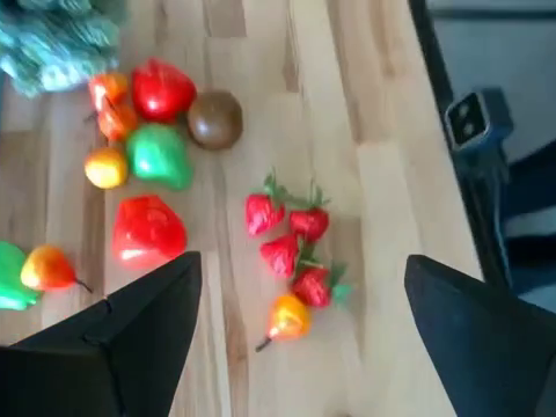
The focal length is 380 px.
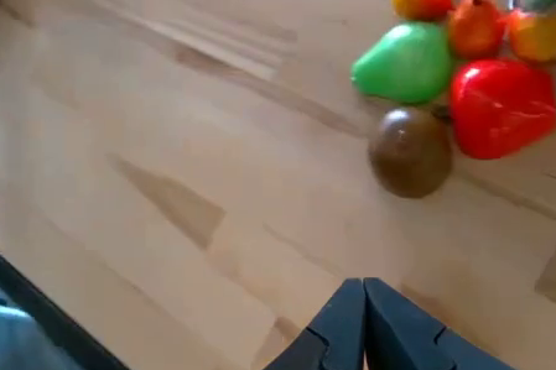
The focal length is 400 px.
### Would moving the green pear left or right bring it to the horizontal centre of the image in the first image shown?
Right

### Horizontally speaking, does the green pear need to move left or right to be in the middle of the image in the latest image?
Left

